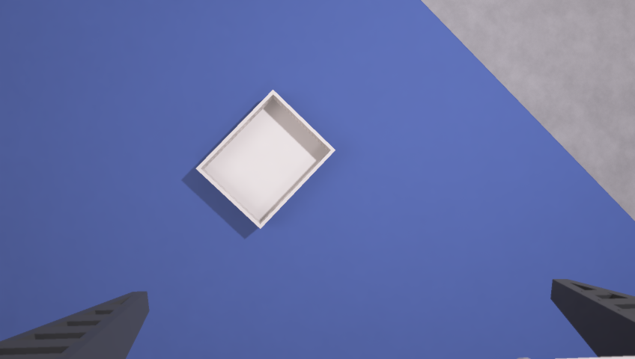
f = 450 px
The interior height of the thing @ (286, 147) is 2.5 centimetres.
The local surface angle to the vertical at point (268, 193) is 90°.
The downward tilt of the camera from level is 84°.
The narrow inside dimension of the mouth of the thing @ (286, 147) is 8.1 centimetres.
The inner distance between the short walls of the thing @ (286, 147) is 10.4 centimetres.
